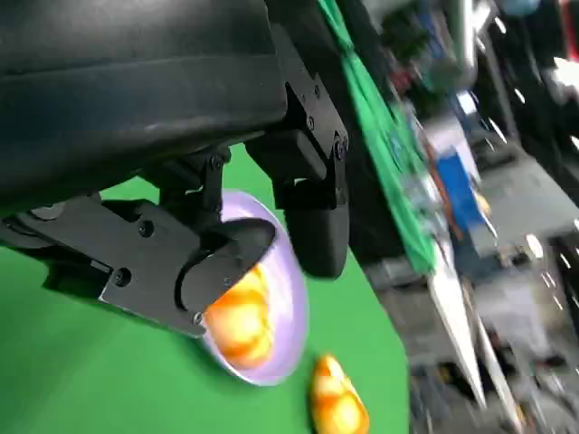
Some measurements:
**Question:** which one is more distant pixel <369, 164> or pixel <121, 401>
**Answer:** Pixel <369, 164>.

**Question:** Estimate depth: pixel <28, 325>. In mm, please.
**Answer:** Around 200mm.

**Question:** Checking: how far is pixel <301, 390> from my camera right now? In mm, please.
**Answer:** Around 407mm.

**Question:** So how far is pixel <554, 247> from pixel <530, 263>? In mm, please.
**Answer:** Around 320mm.

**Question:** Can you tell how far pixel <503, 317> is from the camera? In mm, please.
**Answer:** Around 3584mm.

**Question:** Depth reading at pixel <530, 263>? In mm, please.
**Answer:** Around 3529mm.

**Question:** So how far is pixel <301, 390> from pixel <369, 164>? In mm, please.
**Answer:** Around 699mm.

